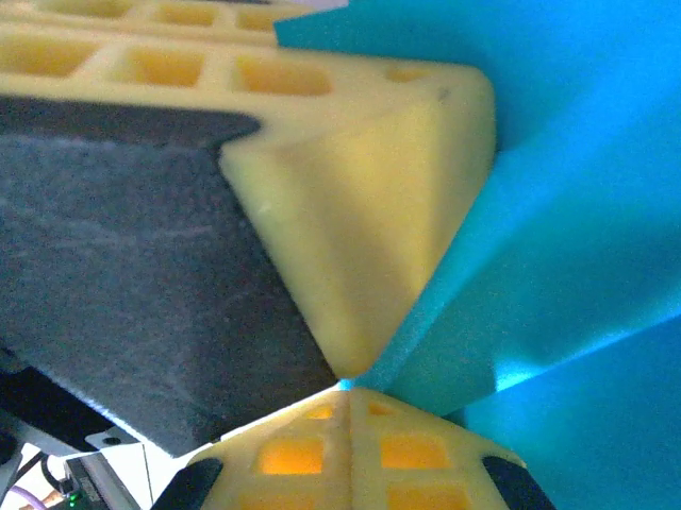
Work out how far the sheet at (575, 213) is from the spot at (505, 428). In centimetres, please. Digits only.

3.7

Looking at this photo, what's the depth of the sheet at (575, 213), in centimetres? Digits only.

5.4

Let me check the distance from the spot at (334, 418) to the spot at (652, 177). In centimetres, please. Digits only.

6.1

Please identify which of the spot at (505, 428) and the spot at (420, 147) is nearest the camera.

spot at (420, 147)

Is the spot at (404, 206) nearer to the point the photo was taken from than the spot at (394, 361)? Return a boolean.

True

